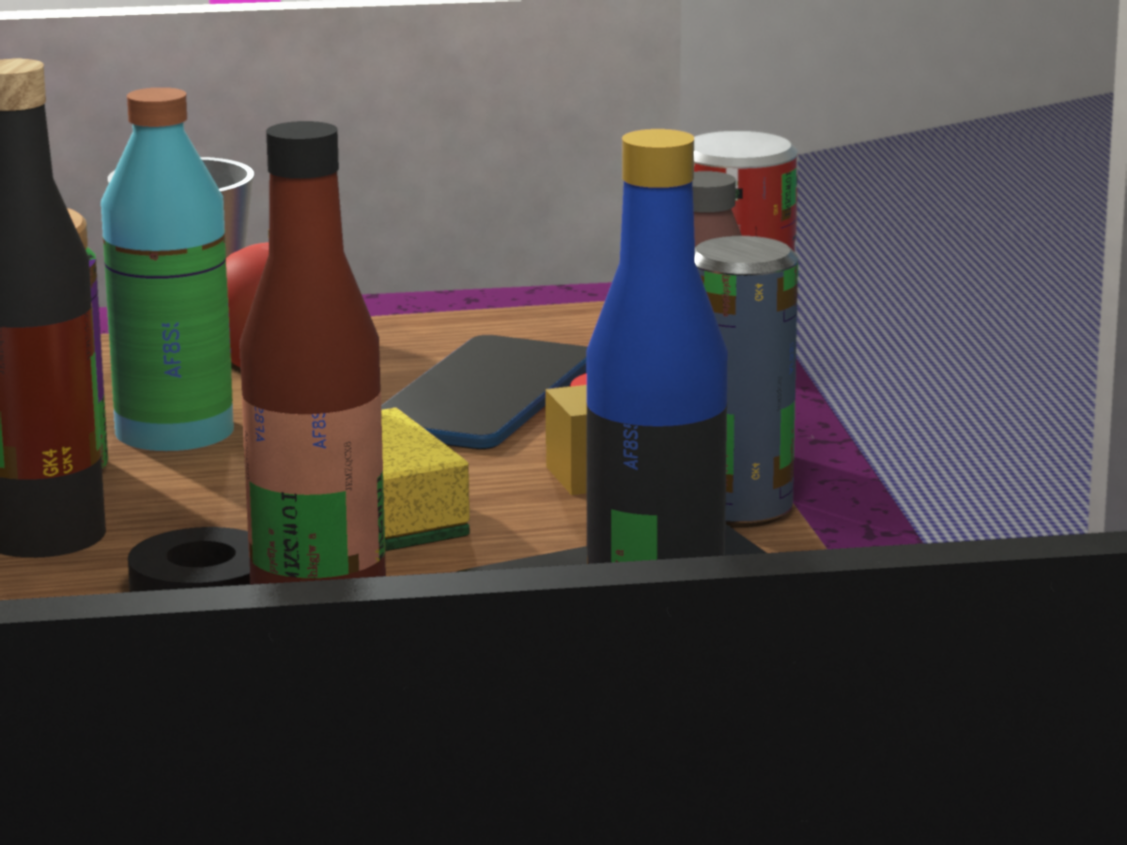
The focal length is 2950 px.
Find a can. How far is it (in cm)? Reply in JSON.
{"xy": [756, 370], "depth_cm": 140.0}
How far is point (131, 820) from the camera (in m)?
1.032
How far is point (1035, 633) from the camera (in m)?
1.059
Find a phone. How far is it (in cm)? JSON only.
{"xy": [488, 389], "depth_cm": 159.9}
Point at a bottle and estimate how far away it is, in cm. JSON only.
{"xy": [310, 382], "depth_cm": 124.3}
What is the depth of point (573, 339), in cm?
170.5
